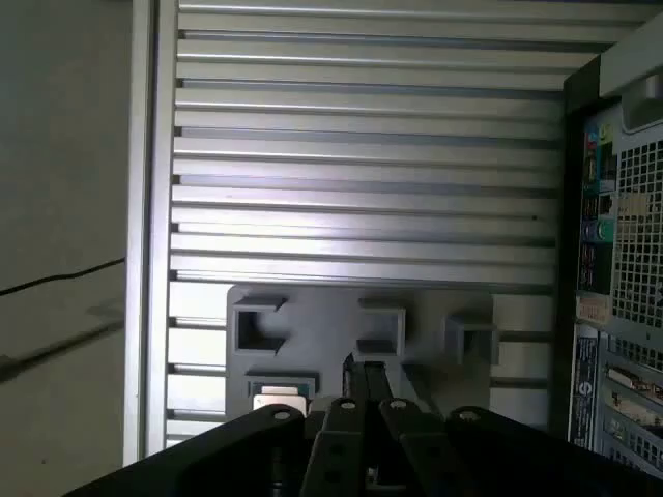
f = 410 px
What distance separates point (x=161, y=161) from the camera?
Close to 33.9 centimeters.

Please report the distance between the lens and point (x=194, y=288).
Point (x=194, y=288) sits about 34.2 centimeters away.

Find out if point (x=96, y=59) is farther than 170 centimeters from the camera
No.

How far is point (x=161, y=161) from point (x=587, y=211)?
My estimate is 33.9 centimeters.

